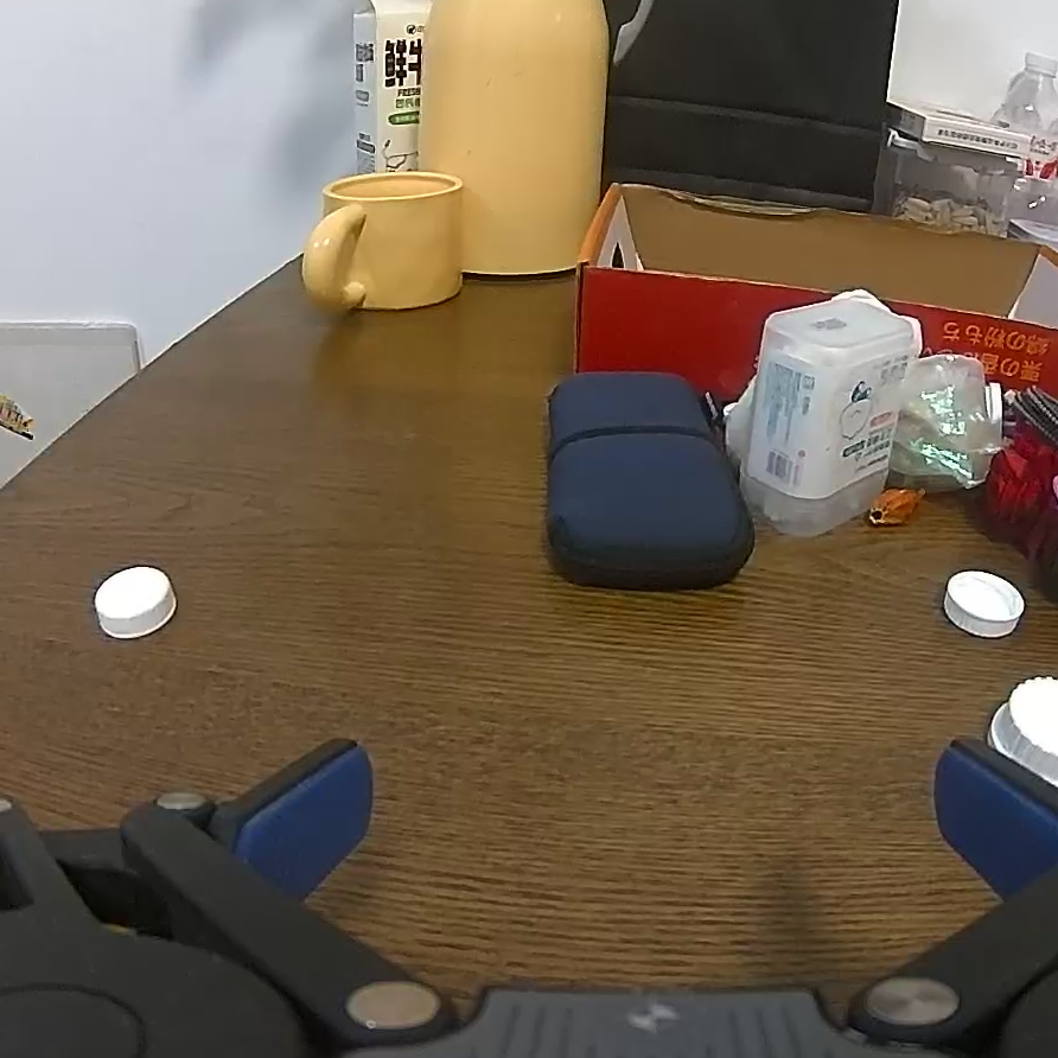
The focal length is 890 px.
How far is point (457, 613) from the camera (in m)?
0.294
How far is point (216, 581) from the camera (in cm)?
29.5
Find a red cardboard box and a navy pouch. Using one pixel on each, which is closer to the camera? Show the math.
Red cardboard box: pixel (683, 280), depth ≈ 40.8 cm
Navy pouch: pixel (644, 494), depth ≈ 32.1 cm
Comparison: 32.1 < 40.8
Closer to the camera: navy pouch
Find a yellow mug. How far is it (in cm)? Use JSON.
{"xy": [387, 242], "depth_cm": 52.2}
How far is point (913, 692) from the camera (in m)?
0.278
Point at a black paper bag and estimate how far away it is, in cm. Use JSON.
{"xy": [756, 82], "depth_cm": 67.2}
